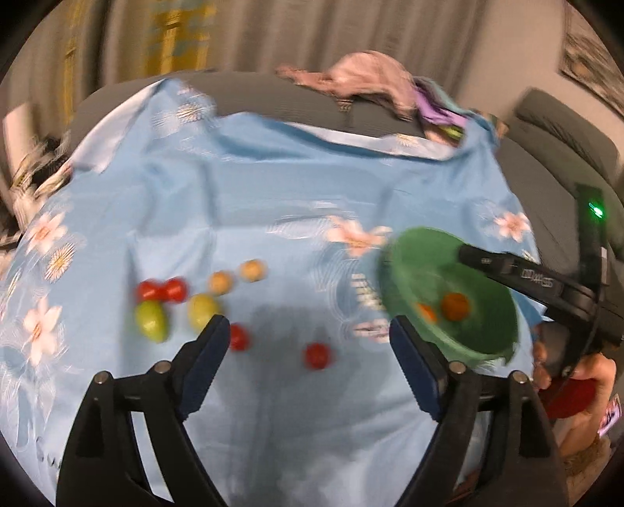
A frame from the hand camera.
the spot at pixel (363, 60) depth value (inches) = 19.9
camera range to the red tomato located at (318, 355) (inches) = 8.5
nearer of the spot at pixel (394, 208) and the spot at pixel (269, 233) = spot at pixel (269, 233)
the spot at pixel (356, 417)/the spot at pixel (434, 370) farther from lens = spot at pixel (356, 417)
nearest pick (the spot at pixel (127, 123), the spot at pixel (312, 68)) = spot at pixel (127, 123)
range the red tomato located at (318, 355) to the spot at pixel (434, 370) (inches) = 6.4
